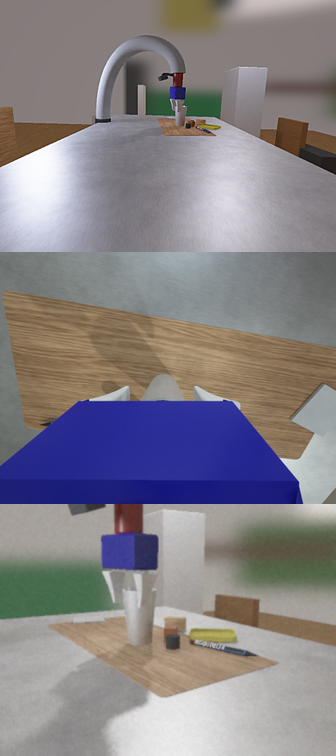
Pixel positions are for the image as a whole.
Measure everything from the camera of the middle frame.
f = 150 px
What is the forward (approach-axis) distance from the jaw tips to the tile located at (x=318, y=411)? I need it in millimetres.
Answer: Around 83 mm to go.
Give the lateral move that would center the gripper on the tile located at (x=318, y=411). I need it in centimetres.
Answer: 28.7 cm right, more or less.
